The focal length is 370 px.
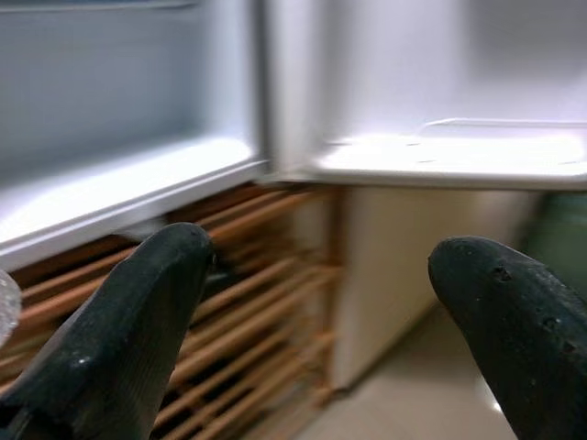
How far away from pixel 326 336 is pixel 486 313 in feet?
2.35

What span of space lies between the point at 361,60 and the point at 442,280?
359mm

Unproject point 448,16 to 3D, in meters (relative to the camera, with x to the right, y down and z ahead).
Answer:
(0.153, -0.196, 0.362)

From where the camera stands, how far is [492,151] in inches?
15.44

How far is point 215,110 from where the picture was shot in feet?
1.82

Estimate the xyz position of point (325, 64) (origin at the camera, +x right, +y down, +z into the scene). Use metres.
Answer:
(0.035, -0.161, 0.395)

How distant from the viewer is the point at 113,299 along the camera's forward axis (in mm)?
63

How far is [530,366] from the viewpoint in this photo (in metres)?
0.07

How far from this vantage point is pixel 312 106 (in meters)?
0.40

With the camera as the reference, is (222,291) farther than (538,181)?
Yes

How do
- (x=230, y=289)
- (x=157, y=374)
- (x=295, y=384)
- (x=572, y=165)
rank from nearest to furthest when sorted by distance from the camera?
(x=157, y=374) < (x=572, y=165) < (x=230, y=289) < (x=295, y=384)

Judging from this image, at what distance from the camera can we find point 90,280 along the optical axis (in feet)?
1.26

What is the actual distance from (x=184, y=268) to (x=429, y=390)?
3.185 feet

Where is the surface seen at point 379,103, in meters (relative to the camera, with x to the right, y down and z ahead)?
(0.097, -0.126, 0.416)

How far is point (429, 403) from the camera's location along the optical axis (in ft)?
2.83

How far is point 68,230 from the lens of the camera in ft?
1.28

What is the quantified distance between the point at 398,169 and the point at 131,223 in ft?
1.00

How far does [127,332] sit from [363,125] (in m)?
0.41

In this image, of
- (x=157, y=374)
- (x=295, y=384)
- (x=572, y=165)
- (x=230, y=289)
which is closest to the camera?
(x=157, y=374)

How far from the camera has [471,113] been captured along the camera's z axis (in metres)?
0.40

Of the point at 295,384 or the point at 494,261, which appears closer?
the point at 494,261

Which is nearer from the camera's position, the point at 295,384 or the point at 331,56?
the point at 331,56

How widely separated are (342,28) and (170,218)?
0.968 ft
